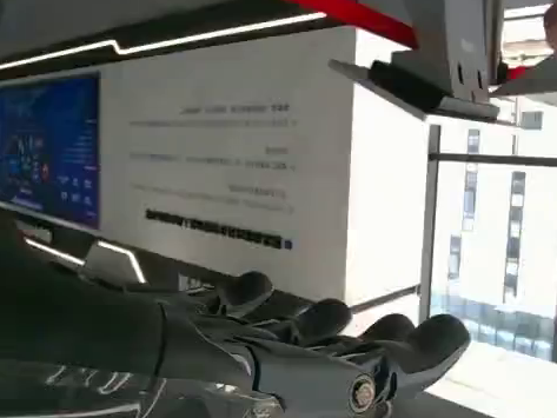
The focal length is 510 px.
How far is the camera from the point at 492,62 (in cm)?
140.1

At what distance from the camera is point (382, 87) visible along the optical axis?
1100mm

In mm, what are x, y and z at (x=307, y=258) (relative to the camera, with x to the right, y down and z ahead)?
(198, 315, 3277)

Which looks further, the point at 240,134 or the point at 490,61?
the point at 240,134

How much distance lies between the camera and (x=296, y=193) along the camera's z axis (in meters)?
3.31

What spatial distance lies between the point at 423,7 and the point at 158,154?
3.48 metres

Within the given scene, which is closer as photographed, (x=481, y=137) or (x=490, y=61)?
(x=490, y=61)

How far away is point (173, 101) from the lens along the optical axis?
4.19 metres

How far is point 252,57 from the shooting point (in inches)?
139.33

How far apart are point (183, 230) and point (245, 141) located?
997 mm

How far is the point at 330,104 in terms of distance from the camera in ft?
10.14

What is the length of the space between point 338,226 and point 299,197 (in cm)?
35.2

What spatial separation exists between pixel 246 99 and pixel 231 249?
1080mm

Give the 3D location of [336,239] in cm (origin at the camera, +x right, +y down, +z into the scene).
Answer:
(36.1, 18.6, 311.4)

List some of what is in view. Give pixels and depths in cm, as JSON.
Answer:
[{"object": "grey stand", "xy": [445, 4], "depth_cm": 110.7}]

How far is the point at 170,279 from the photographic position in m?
4.33

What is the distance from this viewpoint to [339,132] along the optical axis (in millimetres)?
3056
